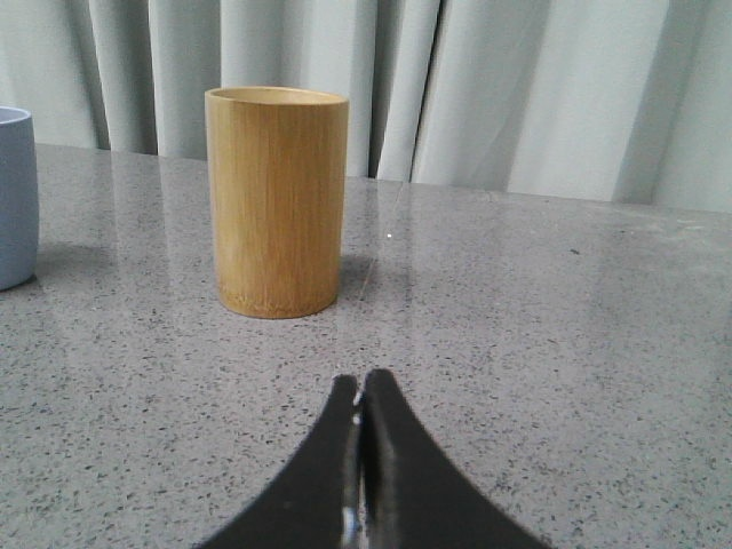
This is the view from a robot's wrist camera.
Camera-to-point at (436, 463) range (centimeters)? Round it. 8 centimeters
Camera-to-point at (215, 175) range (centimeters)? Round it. 32 centimeters
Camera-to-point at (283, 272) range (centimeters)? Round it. 33 centimeters
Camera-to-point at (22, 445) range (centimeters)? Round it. 23 centimeters
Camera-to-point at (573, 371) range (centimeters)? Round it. 31 centimeters
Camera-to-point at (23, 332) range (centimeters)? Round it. 31 centimeters
